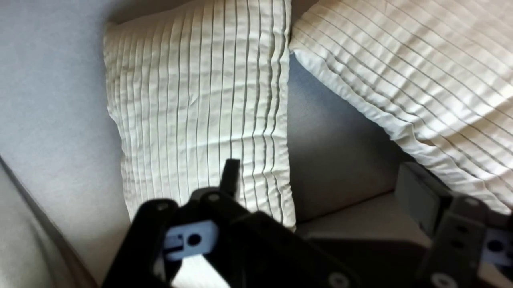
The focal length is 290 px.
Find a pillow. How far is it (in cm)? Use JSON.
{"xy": [196, 56], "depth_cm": 35.1}
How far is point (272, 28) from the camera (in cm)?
35.2
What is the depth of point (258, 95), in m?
0.36
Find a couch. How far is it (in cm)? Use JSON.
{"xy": [59, 136], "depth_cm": 51.2}
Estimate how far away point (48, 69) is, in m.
0.48
